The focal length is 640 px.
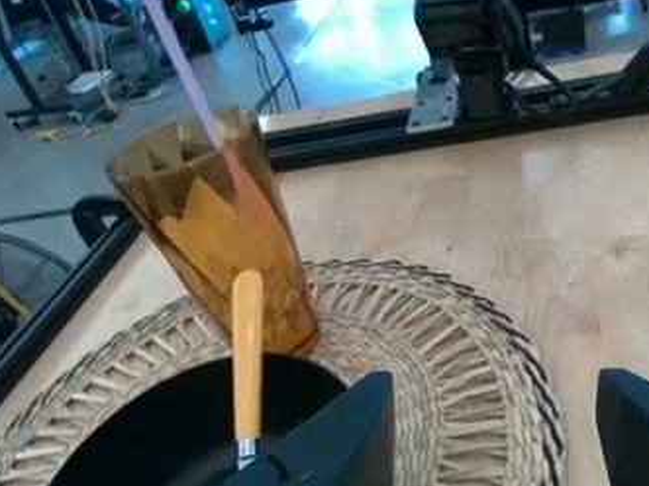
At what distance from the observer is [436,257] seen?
494 mm

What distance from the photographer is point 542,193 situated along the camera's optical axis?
528 millimetres

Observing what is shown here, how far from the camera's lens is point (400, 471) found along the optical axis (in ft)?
1.079

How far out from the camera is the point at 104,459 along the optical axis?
13.53 inches

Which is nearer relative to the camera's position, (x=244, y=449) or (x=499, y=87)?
(x=244, y=449)

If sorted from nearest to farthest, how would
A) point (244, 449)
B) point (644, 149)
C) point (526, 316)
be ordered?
1. point (244, 449)
2. point (526, 316)
3. point (644, 149)

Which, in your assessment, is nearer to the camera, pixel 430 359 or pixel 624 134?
pixel 430 359

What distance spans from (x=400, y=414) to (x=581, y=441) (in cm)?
10.4

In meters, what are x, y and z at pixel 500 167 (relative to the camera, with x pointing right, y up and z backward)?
(0.167, 0.071, -0.587)

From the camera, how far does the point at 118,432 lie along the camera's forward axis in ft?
1.145

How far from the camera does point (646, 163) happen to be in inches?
20.37

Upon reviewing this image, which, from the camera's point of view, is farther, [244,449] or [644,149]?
[644,149]

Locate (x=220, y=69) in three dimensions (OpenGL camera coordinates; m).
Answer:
(-0.666, 1.153, -4.497)

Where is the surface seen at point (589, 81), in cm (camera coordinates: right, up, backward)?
(27.7, 17.1, -64.0)

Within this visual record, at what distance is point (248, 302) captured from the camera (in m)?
0.361

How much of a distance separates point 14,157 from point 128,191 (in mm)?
4319

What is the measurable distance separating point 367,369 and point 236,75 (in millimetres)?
4092

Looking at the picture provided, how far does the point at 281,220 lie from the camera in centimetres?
40.1

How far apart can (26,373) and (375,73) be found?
290.8 centimetres

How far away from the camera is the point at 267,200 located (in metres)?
0.388

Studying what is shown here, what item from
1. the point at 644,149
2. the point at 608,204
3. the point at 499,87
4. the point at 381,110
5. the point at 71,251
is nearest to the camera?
the point at 608,204

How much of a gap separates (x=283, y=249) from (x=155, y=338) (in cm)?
16.8

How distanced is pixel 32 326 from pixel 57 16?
4.651 m
